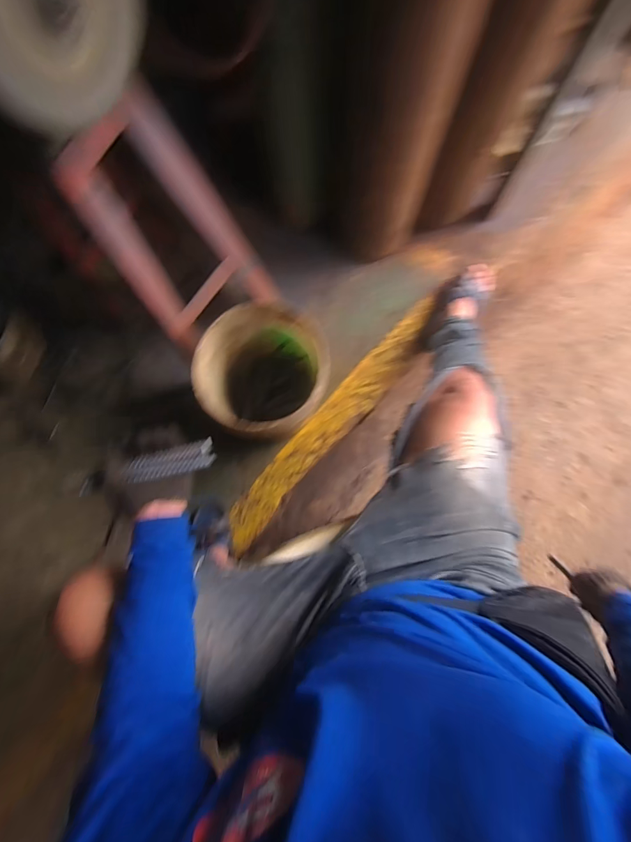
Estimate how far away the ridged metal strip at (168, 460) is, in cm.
54.0
